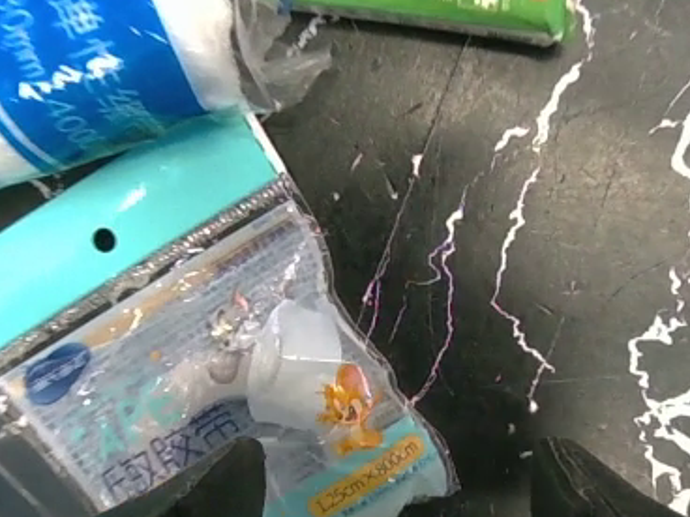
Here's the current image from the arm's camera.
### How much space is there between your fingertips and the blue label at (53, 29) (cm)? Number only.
9.4

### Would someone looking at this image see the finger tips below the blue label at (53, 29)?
yes

